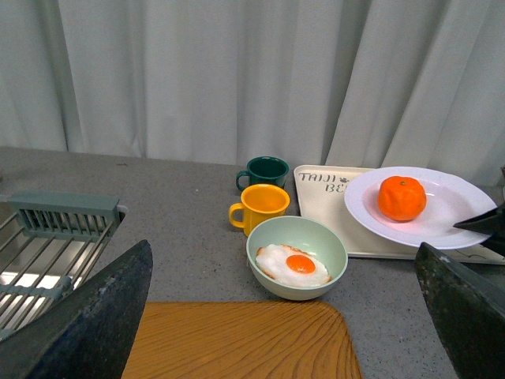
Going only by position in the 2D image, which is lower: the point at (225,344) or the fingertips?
the point at (225,344)
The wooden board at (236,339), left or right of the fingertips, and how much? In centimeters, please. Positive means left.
2.8
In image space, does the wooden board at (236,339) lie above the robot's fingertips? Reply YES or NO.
NO
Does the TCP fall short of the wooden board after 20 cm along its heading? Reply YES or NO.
NO
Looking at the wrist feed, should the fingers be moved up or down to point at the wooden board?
down
